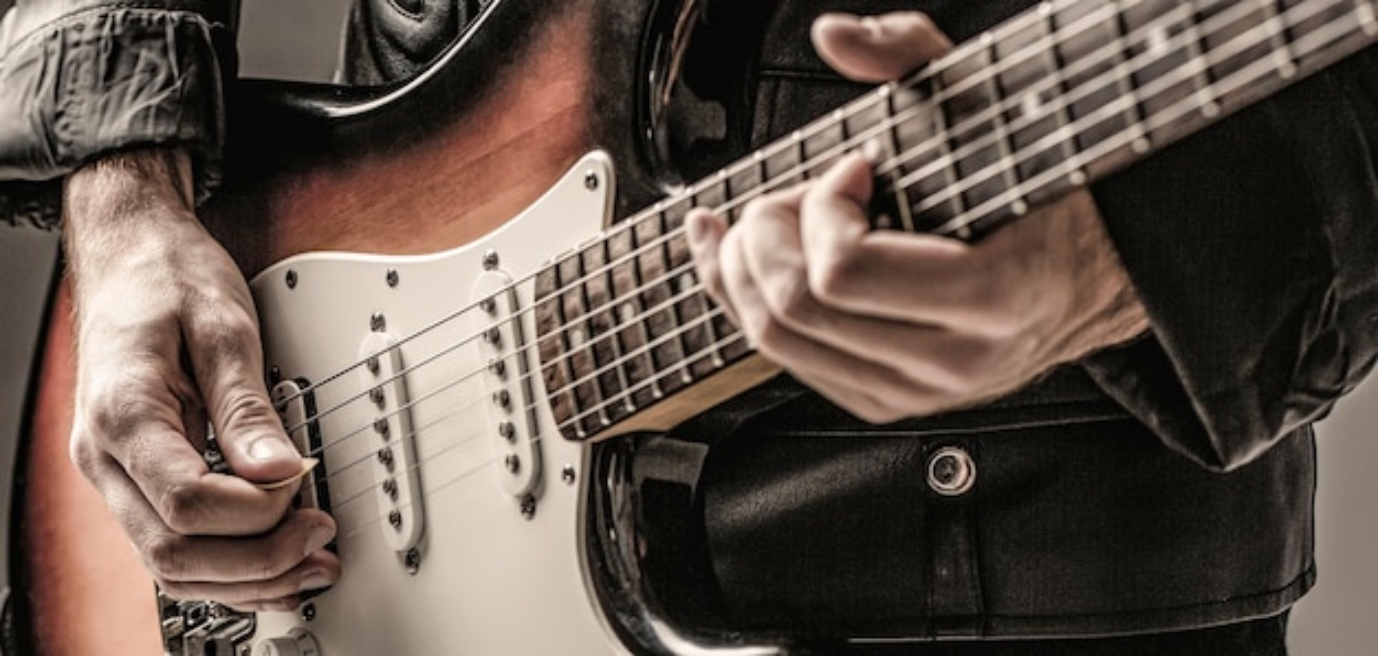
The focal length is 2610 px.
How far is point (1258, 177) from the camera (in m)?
0.70
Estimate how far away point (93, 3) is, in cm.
94.0
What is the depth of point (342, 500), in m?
0.87
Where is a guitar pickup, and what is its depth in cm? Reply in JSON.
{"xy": [507, 384], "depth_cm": 79.6}
